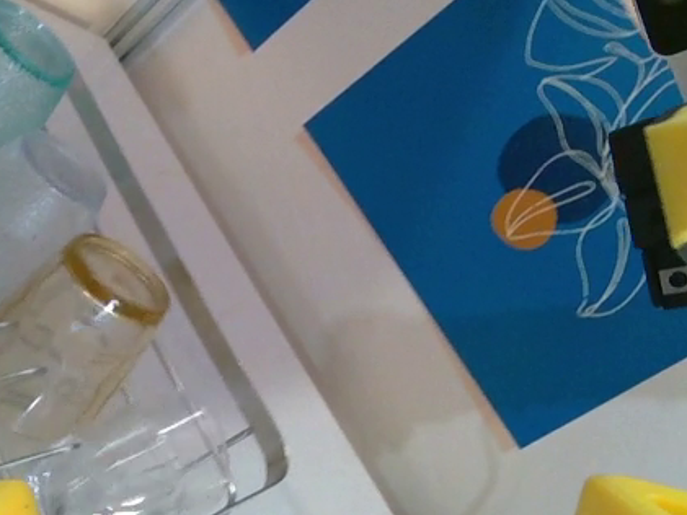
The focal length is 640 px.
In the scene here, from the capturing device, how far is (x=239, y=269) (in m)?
0.660

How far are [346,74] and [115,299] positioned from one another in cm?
49.3

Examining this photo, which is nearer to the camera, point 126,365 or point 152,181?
point 126,365

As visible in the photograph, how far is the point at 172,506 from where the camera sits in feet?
1.252

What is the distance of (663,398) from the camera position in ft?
2.001

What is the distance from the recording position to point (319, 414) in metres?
0.619

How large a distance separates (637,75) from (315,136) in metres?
0.323

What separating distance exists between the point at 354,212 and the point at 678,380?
0.350m

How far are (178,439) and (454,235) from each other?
0.365 metres

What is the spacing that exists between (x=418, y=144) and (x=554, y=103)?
137 mm

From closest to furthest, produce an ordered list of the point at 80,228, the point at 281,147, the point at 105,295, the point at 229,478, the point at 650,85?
the point at 105,295, the point at 80,228, the point at 229,478, the point at 650,85, the point at 281,147

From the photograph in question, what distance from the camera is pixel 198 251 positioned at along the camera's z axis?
0.613 meters

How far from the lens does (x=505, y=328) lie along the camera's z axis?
2.150ft

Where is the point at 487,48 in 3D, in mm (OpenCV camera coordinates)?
(144, -212, 665)

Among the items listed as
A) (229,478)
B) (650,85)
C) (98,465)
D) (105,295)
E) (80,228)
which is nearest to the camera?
(105,295)

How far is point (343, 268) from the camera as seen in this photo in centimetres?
70.6

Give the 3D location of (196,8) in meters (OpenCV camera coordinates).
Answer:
(-0.178, -0.300, 0.768)

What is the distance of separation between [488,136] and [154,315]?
0.461 metres

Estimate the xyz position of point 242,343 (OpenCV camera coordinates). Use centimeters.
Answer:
(-9.2, 7.8, 57.8)

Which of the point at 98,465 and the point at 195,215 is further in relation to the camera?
the point at 195,215

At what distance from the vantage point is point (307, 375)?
652 mm

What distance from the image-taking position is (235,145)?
29.47 inches

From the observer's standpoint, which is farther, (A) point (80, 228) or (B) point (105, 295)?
(A) point (80, 228)
